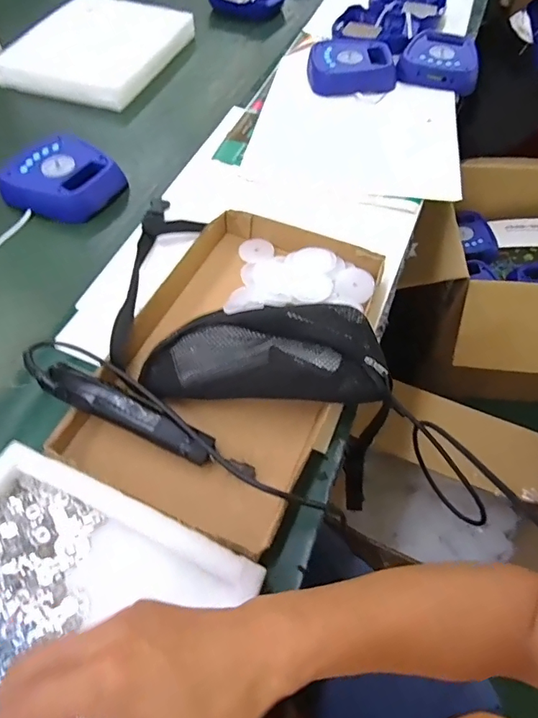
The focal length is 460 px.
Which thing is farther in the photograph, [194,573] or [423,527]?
[423,527]

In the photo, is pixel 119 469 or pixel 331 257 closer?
pixel 119 469

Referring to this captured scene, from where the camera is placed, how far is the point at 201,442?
0.466 metres

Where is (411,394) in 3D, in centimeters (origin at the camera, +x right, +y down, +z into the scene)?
(31.6, 7.9, 101.8)

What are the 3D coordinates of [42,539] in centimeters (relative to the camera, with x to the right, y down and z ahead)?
(-21.4, 17.1, 43.3)

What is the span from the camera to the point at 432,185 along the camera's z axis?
0.745 metres

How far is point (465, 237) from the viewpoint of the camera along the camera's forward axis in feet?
3.964

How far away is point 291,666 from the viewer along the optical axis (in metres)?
0.272

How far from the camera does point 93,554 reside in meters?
0.432

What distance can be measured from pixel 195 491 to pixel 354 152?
0.652 metres

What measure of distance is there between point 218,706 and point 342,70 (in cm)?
98.5

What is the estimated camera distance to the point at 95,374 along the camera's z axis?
508mm

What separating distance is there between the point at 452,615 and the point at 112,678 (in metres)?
0.250

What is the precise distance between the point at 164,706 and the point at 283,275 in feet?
1.595

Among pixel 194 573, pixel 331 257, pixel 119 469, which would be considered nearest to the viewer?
pixel 194 573

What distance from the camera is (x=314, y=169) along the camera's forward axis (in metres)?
0.796

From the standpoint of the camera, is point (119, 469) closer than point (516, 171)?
Yes

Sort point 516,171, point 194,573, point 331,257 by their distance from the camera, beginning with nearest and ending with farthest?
point 194,573
point 331,257
point 516,171

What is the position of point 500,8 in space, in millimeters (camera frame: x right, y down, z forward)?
(975, -1475, 1932)

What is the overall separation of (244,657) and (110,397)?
1.016ft

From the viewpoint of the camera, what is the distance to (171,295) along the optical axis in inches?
23.50

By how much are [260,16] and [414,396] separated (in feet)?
3.320

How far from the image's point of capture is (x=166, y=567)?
1.395ft
